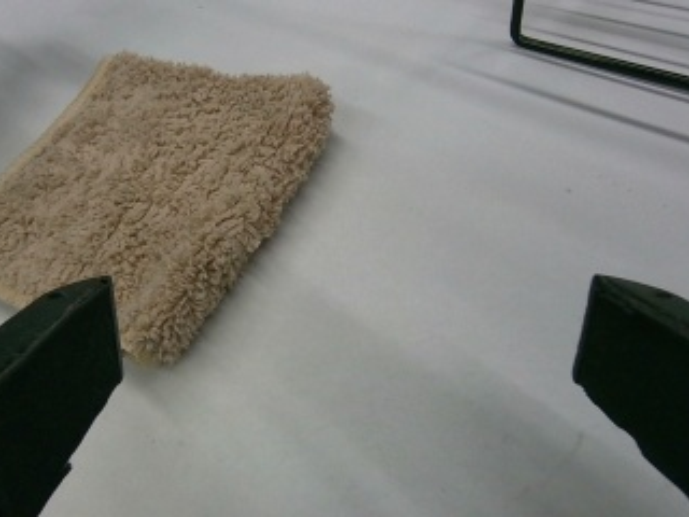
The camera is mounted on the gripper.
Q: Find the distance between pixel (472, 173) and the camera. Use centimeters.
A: It's about 17.6 centimeters away.
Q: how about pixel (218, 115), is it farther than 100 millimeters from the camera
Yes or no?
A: Yes
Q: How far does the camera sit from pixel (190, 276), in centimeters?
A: I'd estimate 14.1 centimeters.
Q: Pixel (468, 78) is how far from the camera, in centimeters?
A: It's roughly 20.7 centimeters from the lens.
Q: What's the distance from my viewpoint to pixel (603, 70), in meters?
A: It's about 0.197 meters away.
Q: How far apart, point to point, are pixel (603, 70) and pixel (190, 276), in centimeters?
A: About 18.1 centimeters.
